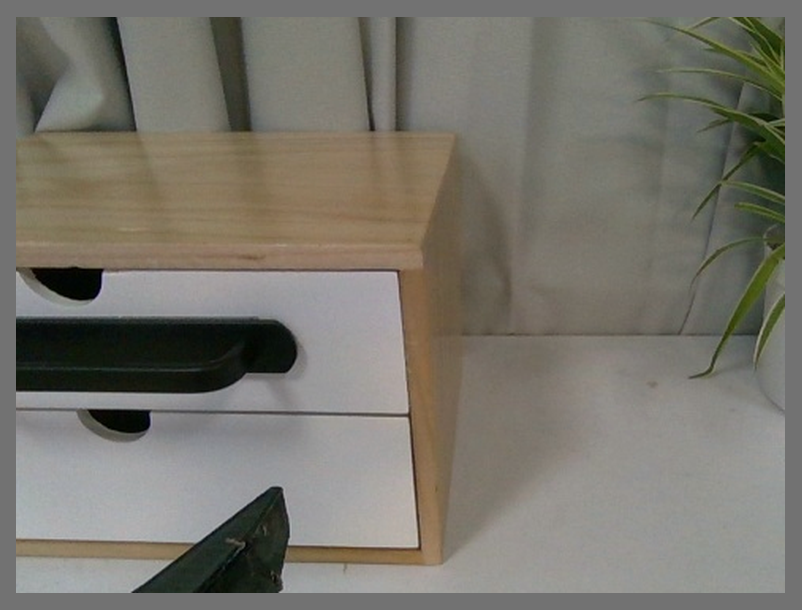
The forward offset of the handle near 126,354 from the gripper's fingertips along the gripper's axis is 0.177 meters.
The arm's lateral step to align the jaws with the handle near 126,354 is 0.174 meters to the left.
